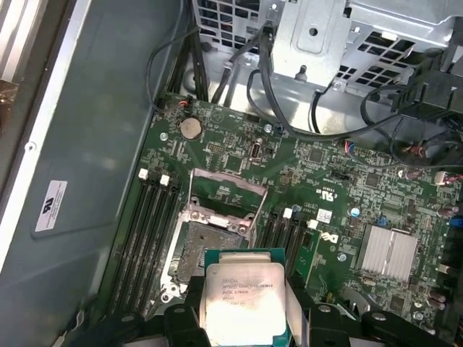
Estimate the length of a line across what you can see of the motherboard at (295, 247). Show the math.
Real size ~ 31.1 cm
Opposite edges: (126, 200), (445, 289)
Apparent size = sqrt((445 - 126)**2 + (289 - 200)**2) = 331 px
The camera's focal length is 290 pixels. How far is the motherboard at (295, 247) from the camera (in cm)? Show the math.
Depth = focal length * real size / apparent size = 290 * 31.1 / 331 = 27.2 cm
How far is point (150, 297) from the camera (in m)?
0.27
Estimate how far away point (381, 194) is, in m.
0.27
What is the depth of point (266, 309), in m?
0.15
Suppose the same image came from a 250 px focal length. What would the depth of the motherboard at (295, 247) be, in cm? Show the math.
Depth = focal length * real size / apparent size = 250 * 31.1 / 331 = 23.5 cm
